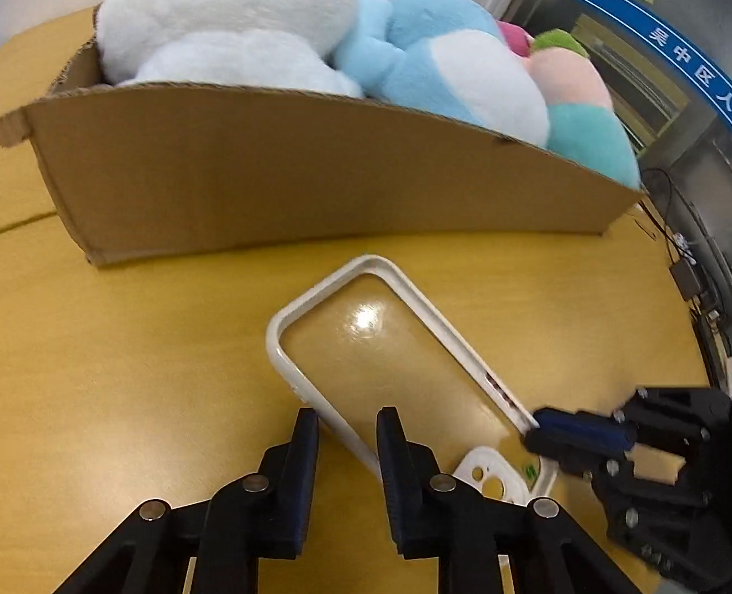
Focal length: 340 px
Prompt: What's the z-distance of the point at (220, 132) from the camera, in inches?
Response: 3 inches.

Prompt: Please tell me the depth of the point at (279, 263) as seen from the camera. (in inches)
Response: 6 inches.

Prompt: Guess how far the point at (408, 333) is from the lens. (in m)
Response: 0.16 meters.

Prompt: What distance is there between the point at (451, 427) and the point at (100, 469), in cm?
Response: 15 centimeters.

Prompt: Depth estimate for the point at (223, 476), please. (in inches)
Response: 4 inches.

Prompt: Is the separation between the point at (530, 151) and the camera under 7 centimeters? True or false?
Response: False.

